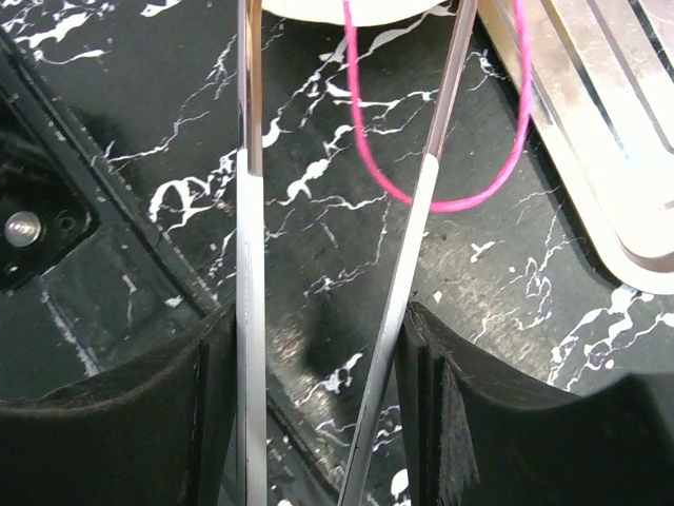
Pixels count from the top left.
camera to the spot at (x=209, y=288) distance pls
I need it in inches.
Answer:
10.1 inches
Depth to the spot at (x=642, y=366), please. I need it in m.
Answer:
0.237 meters
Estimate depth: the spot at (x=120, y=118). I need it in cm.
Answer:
26.7 centimeters
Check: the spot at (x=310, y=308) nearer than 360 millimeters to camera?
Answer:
Yes
